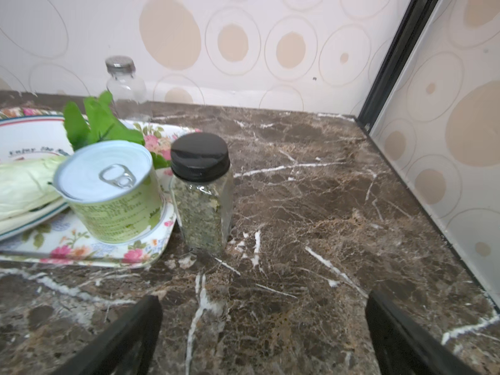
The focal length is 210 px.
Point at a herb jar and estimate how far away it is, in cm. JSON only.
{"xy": [203, 176], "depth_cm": 14.5}
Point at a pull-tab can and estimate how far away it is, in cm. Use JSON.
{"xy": [105, 181], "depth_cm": 17.5}
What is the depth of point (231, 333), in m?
0.168
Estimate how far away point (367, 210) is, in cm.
27.5
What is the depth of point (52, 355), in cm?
14.7
